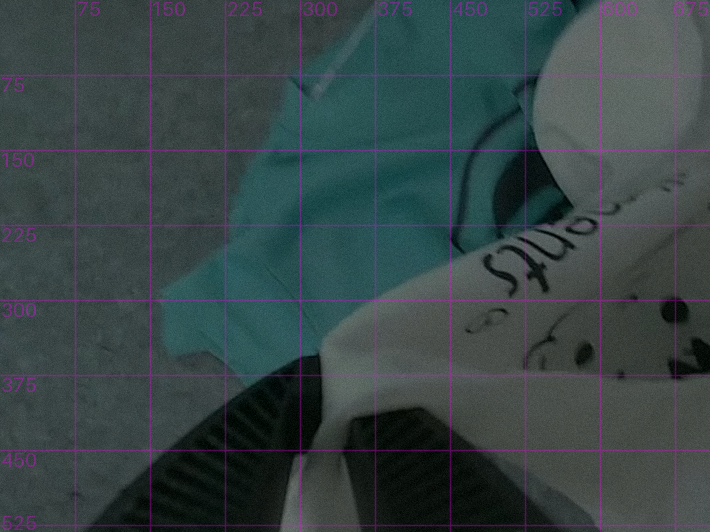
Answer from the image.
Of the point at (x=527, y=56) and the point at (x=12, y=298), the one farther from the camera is the point at (x=12, y=298).
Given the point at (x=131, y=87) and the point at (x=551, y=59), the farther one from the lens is the point at (x=131, y=87).
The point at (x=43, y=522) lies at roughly 33 centimetres from the camera.
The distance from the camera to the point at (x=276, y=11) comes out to 32 centimetres.
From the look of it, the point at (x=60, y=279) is 35 centimetres from the camera.
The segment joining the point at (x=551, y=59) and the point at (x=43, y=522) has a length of 35 centimetres.
